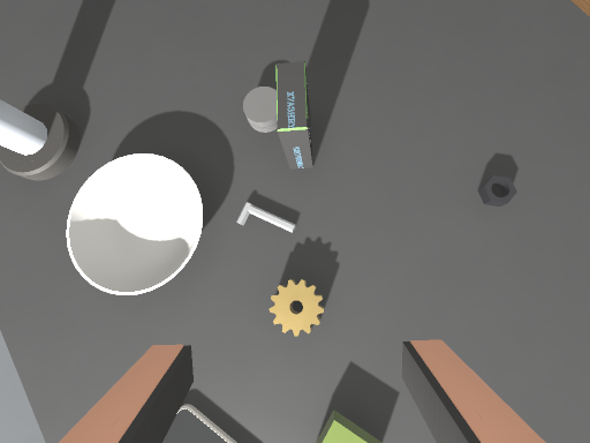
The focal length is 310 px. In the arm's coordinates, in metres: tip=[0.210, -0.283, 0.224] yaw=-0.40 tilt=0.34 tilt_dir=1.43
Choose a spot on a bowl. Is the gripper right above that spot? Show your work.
Bowl: at (134, 224)
Spot straight below the gripper: (318, 307)
Gap right in the picture ≈ -0.197 m
Gap up in the picture ≈ 0.089 m
Picture right, in the arm's axes = (cos(yaw), sin(yaw)) = (cos(-0.40), sin(-0.40)) = (0.921, -0.389)
Picture up, in the arm's axes = (-sin(yaw), cos(yaw)) = (0.389, 0.921)
Move = gap right × picture right + gap up × picture up = -0.197 × (0.921, -0.389) + 0.089 × (0.389, 0.921) = (-0.147, 0.159) m
Goal = tip + move = (0.210, -0.283) + (-0.147, 0.159) = (0.063, -0.124) m
Length of the move = √((-0.147)² + 0.159²) = 0.217 m
Lined up (within 0.02 m)? 0.217 ≥ 0.02, so no
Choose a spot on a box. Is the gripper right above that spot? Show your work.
Box: at (294, 114)
Spot straight below the gripper: (318, 307)
Gap right in the picture ≈ -0.012 m
Gap up in the picture ≈ 0.156 m
Picture right, in the arm's axes = (cos(yaw), sin(yaw)) = (cos(-0.40), sin(-0.40)) = (0.921, -0.389)
Picture up, in the arm's axes = (-sin(yaw), cos(yaw)) = (0.389, 0.921)
Move = gap right × picture right + gap up × picture up = -0.012 × (0.921, -0.389) + 0.156 × (0.389, 0.921) = (0.050, 0.148) m
Goal = tip + move = (0.210, -0.283) + (0.050, 0.148) = (0.260, -0.135) m
Length of the move = √(0.050² + 0.148²) = 0.156 m
Lined up (within 0.02 m)? 0.156 ≥ 0.02, so no
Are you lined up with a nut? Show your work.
Nut: at (504, 187)
Spot straight below the gripper: (318, 307)
Gap right in the picture ≈ 0.183 m
Gap up in the picture ≈ 0.109 m
Picture right, in the arm's axes = (cos(yaw), sin(yaw)) = (cos(-0.40), sin(-0.40)) = (0.921, -0.389)
Picture up, in the arm's axes = (-sin(yaw), cos(yaw)) = (0.389, 0.921)
Move = gap right × picture right + gap up × picture up = 0.183 × (0.921, -0.389) + 0.109 × (0.389, 0.921) = (0.211, 0.029) m
Goal = tip + move = (0.210, -0.283) + (0.211, 0.029) = (0.421, -0.254) m
Length of the move = √(0.211² + 0.029²) = 0.213 m
Lined up (within 0.02 m)? 0.213 ≥ 0.02, so no
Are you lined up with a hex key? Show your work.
Hex key: at (264, 216)
Spot straight below the gripper: (318, 307)
Gap right in the picture ≈ -0.052 m
Gap up in the picture ≈ 0.091 m
Picture right, in the arm's axes = (cos(yaw), sin(yaw)) = (cos(-0.40), sin(-0.40)) = (0.921, -0.389)
Picture up, in the arm's axes = (-sin(yaw), cos(yaw)) = (0.389, 0.921)
Move = gap right × picture right + gap up × picture up = -0.052 × (0.921, -0.389) + 0.091 × (0.389, 0.921) = (-0.012, 0.104) m
Goal = tip + move = (0.210, -0.283) + (-0.012, 0.104) = (0.198, -0.179) m
Length of the move = √((-0.012)² + 0.104²) = 0.105 m
Lined up (within 0.02 m)? 0.105 ≥ 0.02, so no
